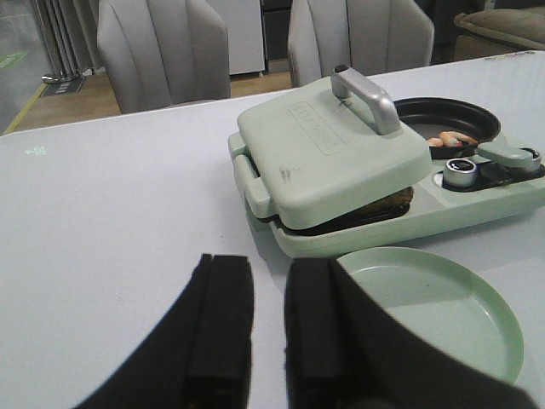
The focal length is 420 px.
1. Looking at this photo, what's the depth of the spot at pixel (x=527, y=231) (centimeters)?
48.5
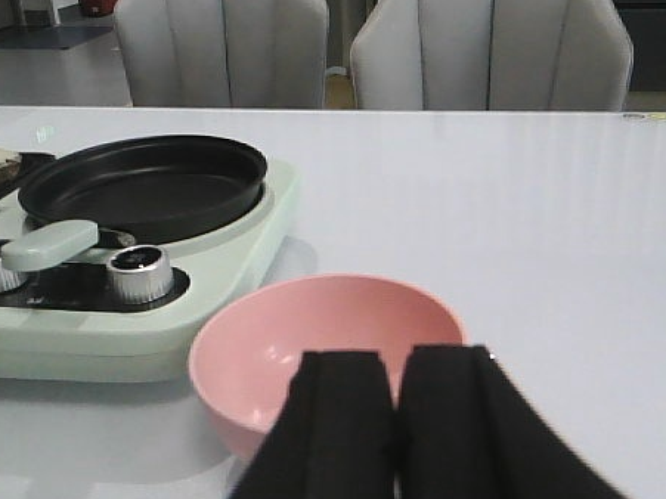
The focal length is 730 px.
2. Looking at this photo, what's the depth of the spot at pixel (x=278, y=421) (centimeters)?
9.8
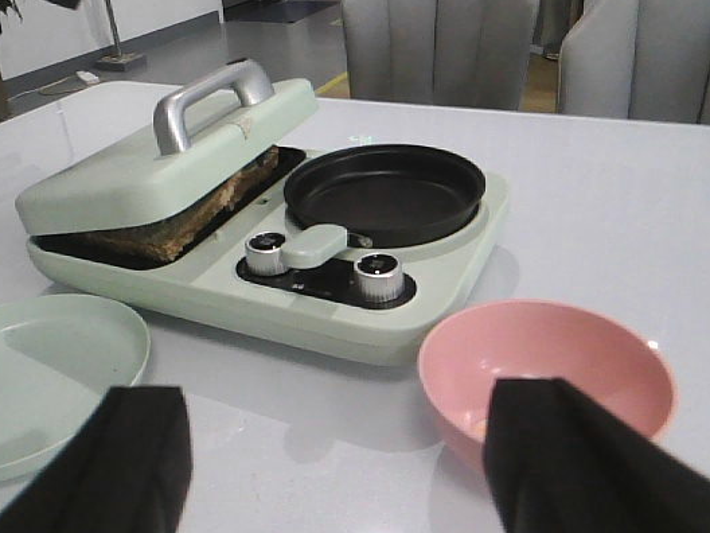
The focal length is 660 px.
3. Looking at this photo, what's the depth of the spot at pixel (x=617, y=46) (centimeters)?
120.1
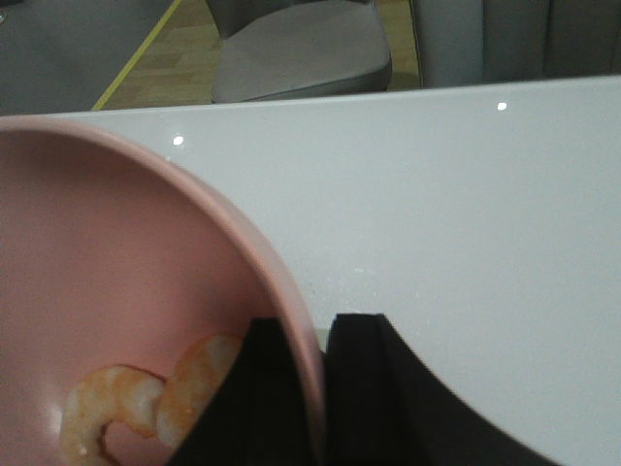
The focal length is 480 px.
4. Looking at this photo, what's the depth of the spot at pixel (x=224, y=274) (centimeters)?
13.6
